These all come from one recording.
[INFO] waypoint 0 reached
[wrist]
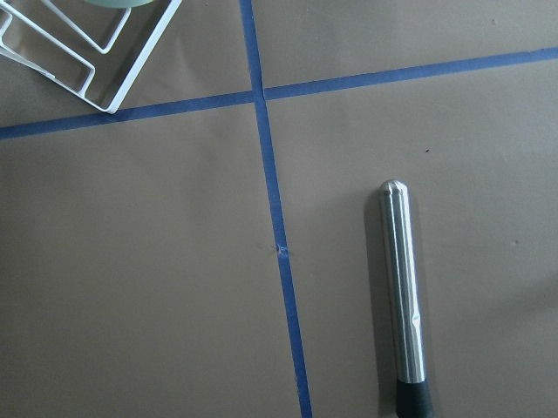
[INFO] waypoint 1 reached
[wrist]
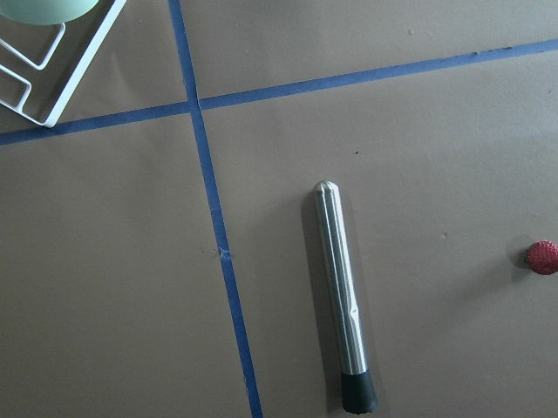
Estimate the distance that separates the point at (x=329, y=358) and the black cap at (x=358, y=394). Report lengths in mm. 39 mm
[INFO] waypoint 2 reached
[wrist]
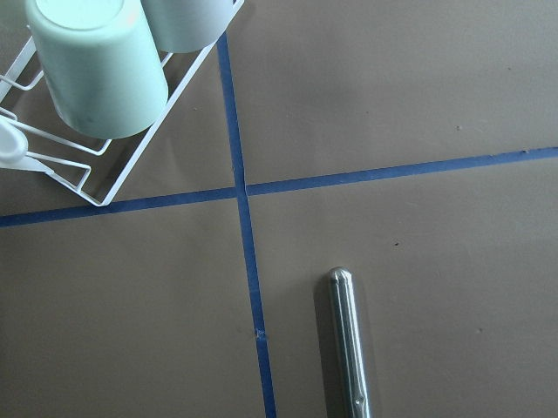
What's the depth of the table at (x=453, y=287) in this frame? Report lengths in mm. 377 mm
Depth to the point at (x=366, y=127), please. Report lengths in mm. 368 mm
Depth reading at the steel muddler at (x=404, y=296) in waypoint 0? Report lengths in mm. 341 mm
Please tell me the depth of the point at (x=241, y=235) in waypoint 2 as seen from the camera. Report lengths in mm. 369 mm
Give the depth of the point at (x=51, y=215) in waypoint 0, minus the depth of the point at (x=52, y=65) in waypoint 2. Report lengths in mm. 116 mm
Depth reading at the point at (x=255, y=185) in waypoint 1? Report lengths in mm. 362 mm
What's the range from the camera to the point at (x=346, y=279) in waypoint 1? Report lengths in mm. 358 mm
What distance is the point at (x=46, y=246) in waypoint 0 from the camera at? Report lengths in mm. 342 mm
